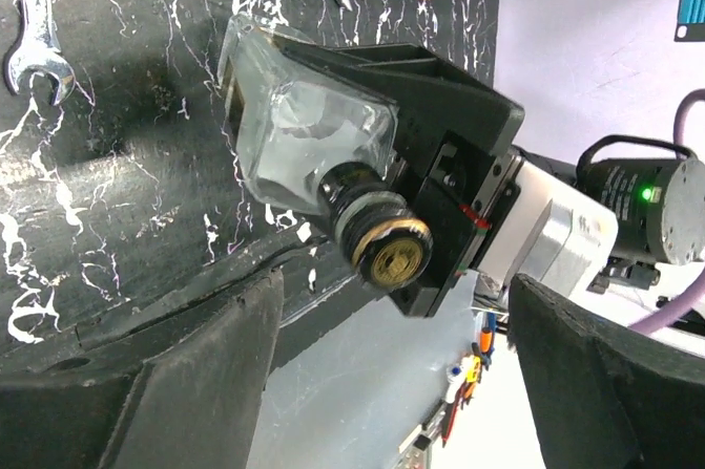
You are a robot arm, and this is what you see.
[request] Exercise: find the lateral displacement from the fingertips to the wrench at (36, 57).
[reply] Approximately 0.208 m to the left.
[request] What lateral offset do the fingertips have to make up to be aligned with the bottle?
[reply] About 0.038 m to the left.
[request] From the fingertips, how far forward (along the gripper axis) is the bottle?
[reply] 0.083 m or so.
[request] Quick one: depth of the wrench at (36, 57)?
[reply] 0.259 m or so.
